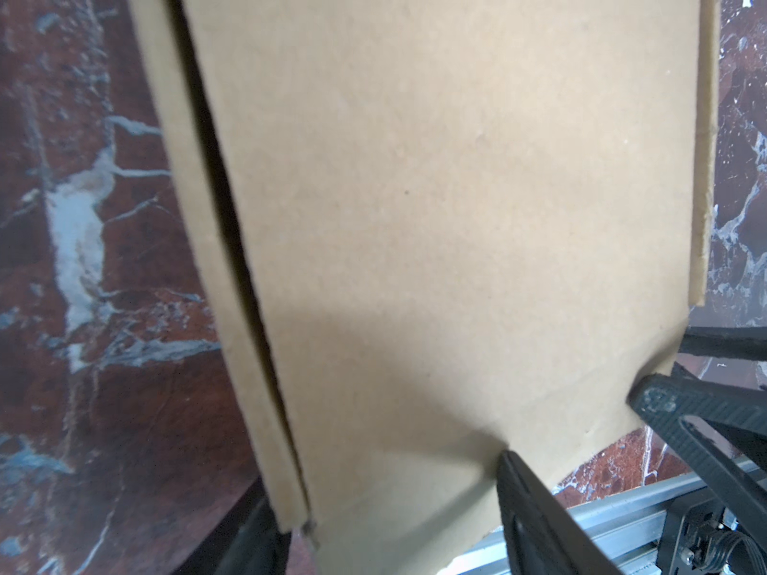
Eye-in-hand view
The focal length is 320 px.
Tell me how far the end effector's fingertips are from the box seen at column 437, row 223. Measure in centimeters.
approx 6.9 cm

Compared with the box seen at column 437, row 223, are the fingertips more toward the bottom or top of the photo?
bottom

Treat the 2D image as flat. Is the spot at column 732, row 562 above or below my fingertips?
below

